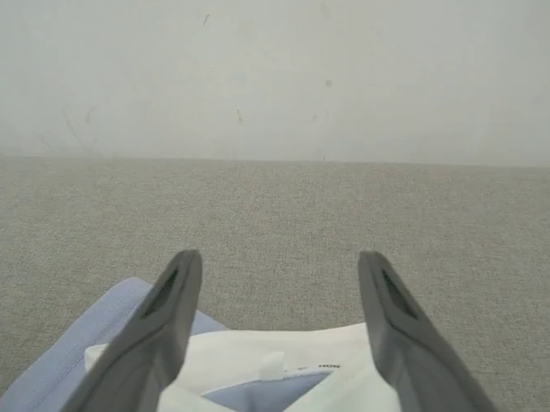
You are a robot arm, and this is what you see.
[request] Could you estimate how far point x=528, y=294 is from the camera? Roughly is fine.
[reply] Looks like 10in.
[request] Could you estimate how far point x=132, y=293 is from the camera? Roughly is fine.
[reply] Looks like 10in.
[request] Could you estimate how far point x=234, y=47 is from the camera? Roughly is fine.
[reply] Looks like 20in.
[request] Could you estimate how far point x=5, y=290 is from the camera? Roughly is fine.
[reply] Looks like 11in.
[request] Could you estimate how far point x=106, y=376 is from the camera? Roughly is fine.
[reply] Looks like 3in.
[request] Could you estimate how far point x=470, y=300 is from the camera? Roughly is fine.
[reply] Looks like 10in.
